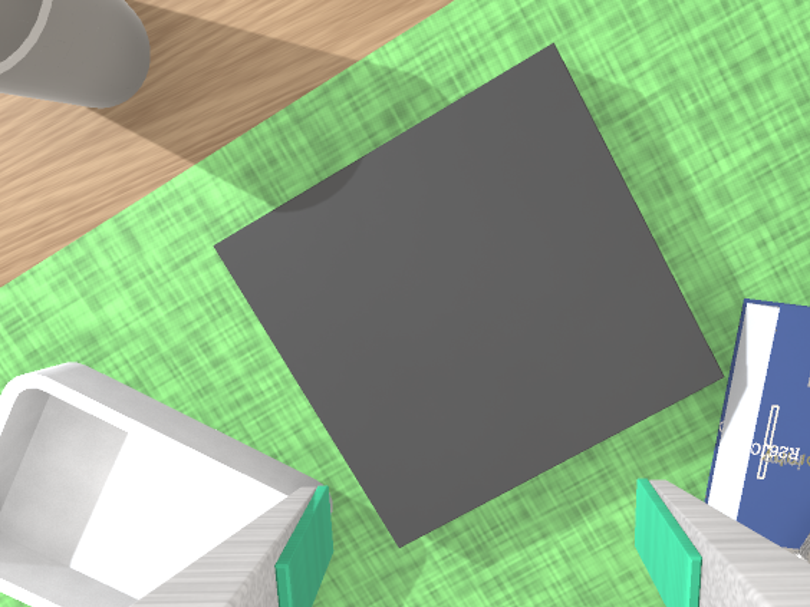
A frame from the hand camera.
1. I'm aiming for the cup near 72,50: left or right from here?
left
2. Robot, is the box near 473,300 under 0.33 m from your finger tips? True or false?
true
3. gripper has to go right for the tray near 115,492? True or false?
false
